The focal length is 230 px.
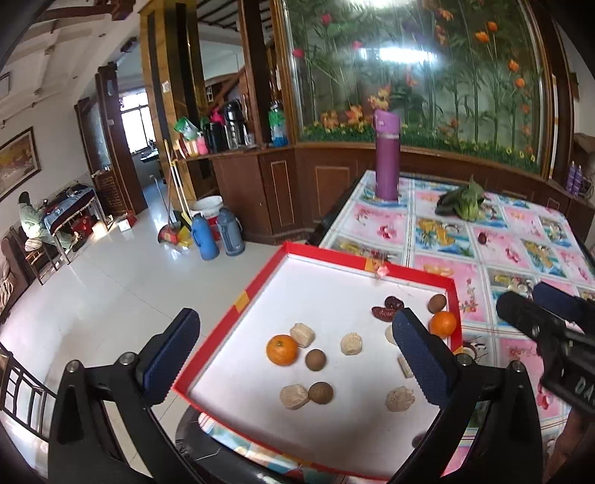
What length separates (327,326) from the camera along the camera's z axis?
9.99 inches

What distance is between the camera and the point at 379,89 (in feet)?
3.413

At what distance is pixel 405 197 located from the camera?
0.547 m

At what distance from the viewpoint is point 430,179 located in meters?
0.627

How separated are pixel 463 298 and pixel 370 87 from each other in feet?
4.234

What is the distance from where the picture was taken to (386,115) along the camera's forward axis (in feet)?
1.401

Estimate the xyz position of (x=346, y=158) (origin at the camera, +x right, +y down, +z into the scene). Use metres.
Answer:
(0.316, -0.532, 1.300)

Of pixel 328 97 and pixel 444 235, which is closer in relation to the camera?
pixel 444 235

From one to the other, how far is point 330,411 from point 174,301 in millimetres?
1460

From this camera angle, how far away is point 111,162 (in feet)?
7.942

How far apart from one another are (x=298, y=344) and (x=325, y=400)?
2.86 inches

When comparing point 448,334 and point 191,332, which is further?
point 448,334

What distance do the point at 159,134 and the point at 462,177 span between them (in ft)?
7.840

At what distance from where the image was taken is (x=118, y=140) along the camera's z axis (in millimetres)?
2291

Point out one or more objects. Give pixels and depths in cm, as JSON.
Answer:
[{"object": "red-rimmed tray", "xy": [238, 301], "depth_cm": 25.9}]

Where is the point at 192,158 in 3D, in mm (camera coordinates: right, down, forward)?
(-810, -690, 1587)

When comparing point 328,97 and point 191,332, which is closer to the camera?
point 191,332

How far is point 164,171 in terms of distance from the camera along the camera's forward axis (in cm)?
182.9
